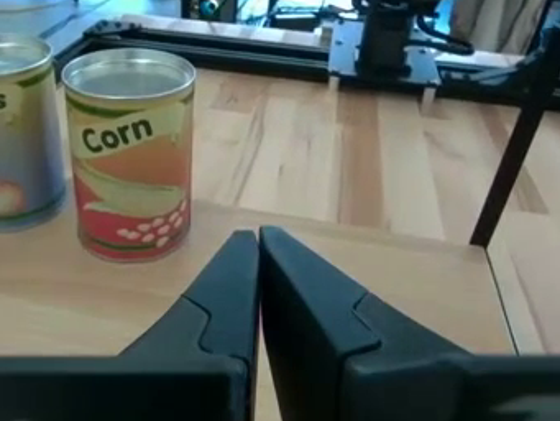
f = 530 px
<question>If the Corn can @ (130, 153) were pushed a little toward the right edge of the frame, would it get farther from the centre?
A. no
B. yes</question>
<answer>A.</answer>
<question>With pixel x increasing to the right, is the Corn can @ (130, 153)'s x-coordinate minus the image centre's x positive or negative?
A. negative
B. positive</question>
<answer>A.</answer>
